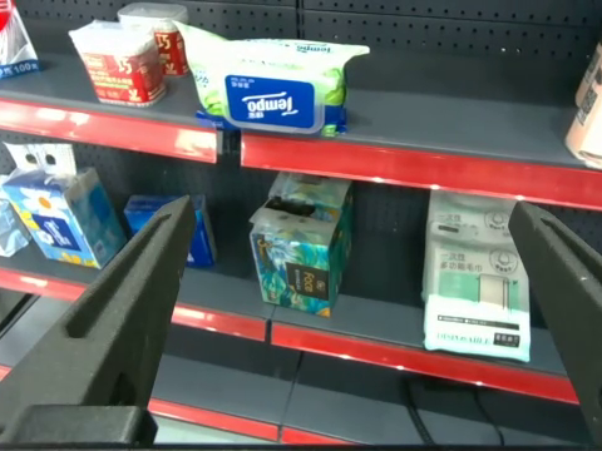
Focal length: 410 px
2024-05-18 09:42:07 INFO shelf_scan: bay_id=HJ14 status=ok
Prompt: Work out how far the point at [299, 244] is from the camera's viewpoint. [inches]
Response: Roughly 25.3 inches.

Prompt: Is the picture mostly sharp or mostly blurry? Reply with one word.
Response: Sharp

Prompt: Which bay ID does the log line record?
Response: The log line records the bay ID HJ14.

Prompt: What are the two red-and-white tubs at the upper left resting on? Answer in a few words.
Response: On the upper dark shelf

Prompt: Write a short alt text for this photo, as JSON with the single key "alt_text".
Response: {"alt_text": "Dark gripper fingers in front of store shelves with red edges, holding tissue boxes, wipes and other packaged goods"}

